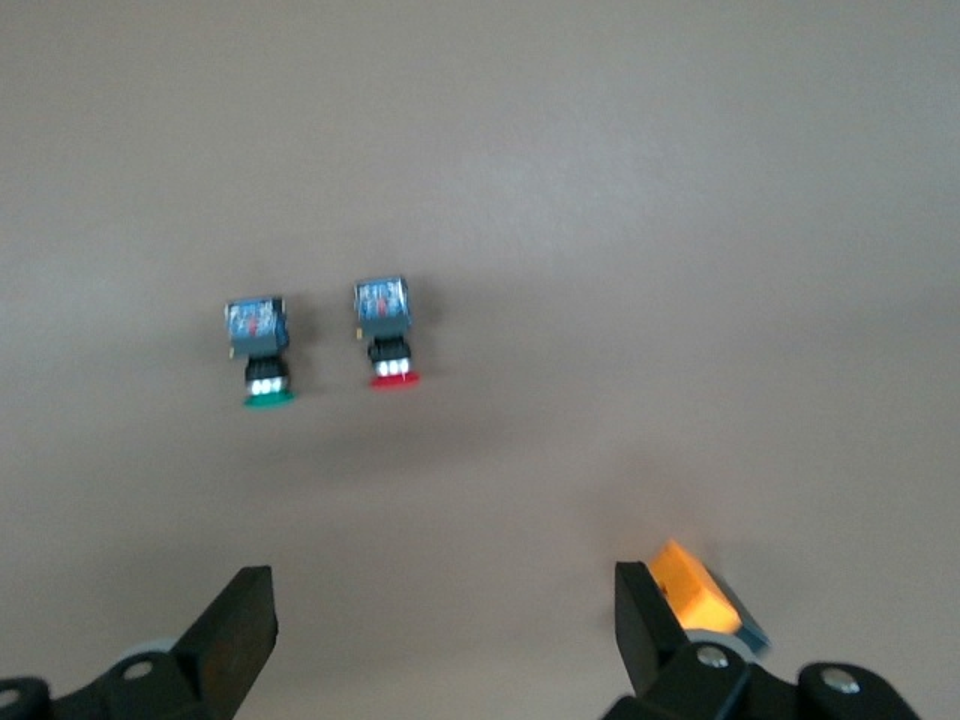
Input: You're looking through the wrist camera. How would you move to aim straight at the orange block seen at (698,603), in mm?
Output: right: 162, down: 135
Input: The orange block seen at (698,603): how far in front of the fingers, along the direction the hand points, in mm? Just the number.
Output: 222
